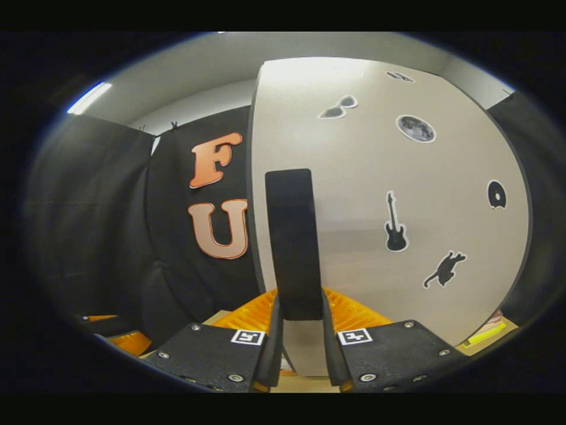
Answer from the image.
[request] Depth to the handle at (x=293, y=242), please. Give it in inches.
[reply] About 4.7 inches.
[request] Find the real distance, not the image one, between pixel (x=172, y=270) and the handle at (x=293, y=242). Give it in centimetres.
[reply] About 88.7 centimetres.
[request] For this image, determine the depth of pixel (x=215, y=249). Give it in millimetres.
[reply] About 821 millimetres.
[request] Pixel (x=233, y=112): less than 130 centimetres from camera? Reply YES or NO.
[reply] YES.
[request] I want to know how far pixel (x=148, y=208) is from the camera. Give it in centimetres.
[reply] About 79.0 centimetres.
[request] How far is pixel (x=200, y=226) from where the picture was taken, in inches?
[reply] About 32.1 inches.
